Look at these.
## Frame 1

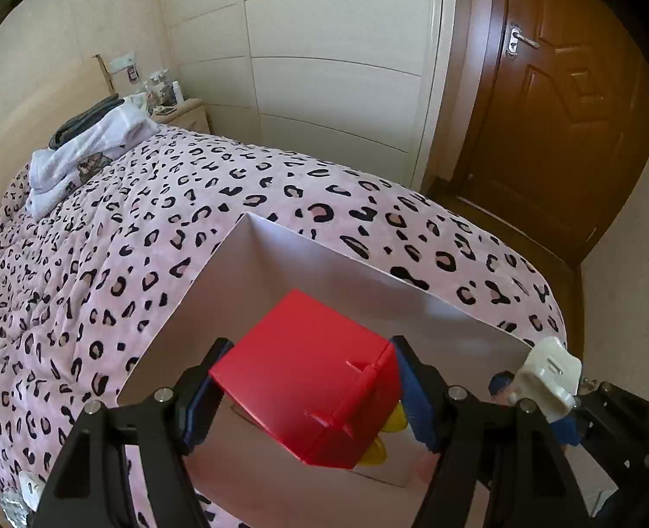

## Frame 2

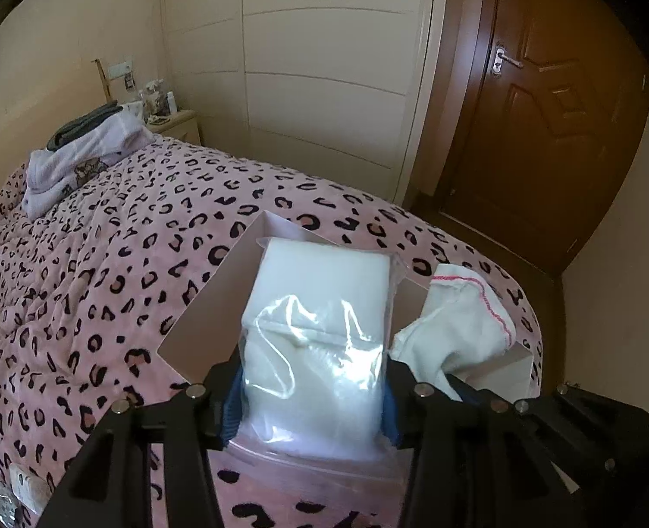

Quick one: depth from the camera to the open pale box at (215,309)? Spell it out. thirteen centimetres
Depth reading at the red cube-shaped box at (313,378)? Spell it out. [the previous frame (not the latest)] eight centimetres
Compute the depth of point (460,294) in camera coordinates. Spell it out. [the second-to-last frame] thirty-one centimetres
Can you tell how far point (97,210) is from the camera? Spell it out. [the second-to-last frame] forty-two centimetres
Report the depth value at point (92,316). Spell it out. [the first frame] twenty-seven centimetres
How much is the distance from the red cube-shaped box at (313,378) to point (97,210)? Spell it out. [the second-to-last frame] sixty-three centimetres
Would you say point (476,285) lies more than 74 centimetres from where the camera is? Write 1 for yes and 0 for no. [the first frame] 0
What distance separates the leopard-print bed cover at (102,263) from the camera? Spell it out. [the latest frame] thirty-four centimetres
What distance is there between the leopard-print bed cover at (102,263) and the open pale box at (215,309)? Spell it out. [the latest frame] thirty-nine centimetres
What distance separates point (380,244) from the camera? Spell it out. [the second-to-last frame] thirty-four centimetres
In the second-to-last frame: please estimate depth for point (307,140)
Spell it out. one hundred ten centimetres
